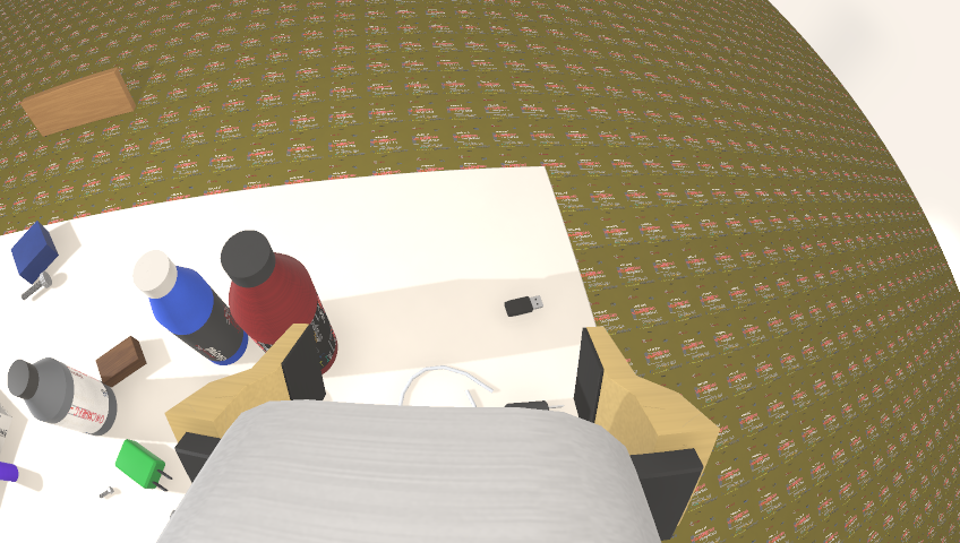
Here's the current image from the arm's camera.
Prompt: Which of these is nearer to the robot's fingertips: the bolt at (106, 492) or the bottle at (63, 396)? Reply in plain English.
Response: Go with the bottle.

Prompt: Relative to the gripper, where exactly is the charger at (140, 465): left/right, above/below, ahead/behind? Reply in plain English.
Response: Go 0.286 m left, 0.192 m down and 0.096 m forward.

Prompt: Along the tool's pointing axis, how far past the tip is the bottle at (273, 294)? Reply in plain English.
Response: Roughly 0.118 m ahead of the tips.

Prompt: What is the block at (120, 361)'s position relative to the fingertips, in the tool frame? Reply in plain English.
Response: It needs 0.333 m left, 0.128 m down and 0.161 m forward.

